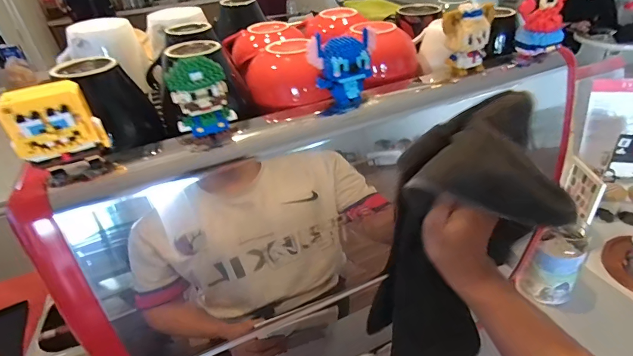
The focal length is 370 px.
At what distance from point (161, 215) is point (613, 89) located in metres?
1.210

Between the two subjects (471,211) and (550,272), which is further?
(550,272)

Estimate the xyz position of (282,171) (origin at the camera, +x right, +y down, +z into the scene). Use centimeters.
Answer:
(-6.2, -1.1, 67.9)

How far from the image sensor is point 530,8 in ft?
1.168

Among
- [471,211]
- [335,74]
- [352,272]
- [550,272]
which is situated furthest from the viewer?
[352,272]

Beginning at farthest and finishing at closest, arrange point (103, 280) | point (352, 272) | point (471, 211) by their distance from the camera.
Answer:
point (352, 272)
point (103, 280)
point (471, 211)

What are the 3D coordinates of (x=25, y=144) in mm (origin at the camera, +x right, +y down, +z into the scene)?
(-182, -21, 238)

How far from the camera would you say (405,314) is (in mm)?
425

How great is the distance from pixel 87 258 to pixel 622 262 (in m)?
1.063

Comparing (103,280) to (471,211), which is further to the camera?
(103,280)

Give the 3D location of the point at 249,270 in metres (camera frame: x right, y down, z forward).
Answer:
(-0.120, 0.166, 0.670)

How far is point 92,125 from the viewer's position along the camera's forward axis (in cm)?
25.5

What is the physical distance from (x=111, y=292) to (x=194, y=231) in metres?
0.158

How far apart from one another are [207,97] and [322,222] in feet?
1.416

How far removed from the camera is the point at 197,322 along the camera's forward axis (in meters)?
0.628

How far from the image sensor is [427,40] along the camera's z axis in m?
0.398

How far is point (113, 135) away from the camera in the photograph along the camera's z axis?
301 millimetres

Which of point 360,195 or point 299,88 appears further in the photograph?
point 360,195

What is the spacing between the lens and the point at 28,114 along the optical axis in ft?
0.758

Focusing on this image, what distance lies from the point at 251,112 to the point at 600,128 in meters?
1.129

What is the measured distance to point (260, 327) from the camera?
0.510 m

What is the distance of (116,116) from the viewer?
11.74 inches

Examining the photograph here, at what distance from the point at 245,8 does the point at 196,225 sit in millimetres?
352
